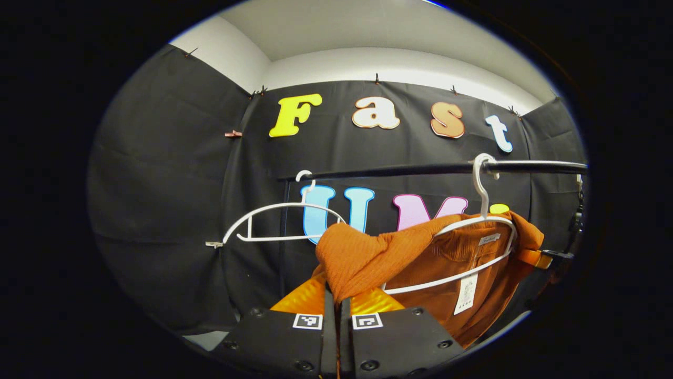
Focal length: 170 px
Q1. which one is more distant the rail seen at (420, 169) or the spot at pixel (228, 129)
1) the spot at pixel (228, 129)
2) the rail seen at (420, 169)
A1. 1

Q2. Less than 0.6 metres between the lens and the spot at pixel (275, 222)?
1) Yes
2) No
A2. 2

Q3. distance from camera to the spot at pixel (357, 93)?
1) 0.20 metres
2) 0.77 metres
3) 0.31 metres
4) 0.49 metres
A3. 2

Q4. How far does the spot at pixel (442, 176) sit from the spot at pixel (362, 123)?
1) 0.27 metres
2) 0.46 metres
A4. 2

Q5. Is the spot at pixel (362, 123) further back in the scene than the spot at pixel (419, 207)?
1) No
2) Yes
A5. 2

